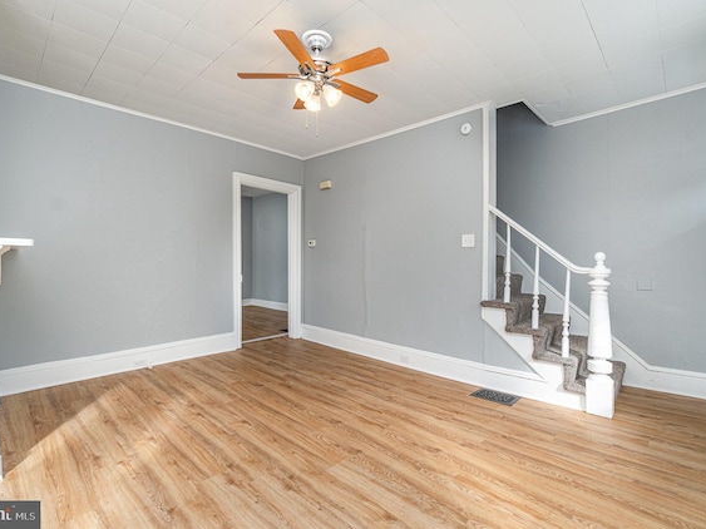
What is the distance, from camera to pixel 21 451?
210cm

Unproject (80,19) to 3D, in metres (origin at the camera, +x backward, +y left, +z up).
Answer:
(-2.17, 1.71, 1.54)

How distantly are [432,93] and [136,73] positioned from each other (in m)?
2.48

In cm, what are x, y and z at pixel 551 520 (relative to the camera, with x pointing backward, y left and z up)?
(-156, -91, -117)

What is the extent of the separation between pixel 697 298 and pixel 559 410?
1636 mm

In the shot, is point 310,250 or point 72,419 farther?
point 310,250

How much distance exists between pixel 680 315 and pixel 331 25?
3.76 meters

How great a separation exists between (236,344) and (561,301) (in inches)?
153

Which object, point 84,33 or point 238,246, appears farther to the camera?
point 238,246

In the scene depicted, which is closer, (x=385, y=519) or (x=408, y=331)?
(x=385, y=519)

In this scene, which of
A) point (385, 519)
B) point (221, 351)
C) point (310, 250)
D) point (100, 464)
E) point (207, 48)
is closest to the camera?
point (385, 519)

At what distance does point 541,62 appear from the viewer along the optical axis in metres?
2.54

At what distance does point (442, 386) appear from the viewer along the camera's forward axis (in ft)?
10.6

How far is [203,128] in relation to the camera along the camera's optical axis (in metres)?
3.99

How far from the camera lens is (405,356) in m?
3.85

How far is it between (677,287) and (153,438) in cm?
443

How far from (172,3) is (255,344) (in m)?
3.77

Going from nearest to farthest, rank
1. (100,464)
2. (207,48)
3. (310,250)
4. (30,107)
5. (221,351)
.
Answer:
(100,464)
(207,48)
(30,107)
(221,351)
(310,250)

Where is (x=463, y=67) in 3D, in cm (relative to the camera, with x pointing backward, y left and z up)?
(-262, -85, 152)

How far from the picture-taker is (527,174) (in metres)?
3.99

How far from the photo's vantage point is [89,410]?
2.66m

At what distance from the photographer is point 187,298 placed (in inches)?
156

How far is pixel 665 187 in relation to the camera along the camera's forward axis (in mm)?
3096
